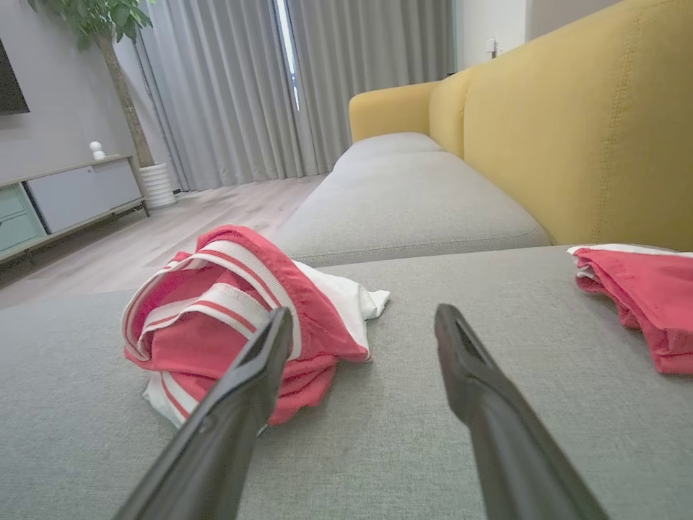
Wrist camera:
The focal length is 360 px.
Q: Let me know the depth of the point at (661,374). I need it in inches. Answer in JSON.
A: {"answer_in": 8.8}
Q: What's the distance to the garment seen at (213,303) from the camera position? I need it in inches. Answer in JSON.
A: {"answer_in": 8.1}
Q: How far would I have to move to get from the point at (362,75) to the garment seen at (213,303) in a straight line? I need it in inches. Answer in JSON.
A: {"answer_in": 144.3}
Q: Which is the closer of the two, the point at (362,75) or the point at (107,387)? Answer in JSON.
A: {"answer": "point at (107,387)"}
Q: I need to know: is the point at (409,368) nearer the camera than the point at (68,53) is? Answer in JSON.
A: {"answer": true}
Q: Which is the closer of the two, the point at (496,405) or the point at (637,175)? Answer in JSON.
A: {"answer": "point at (496,405)"}
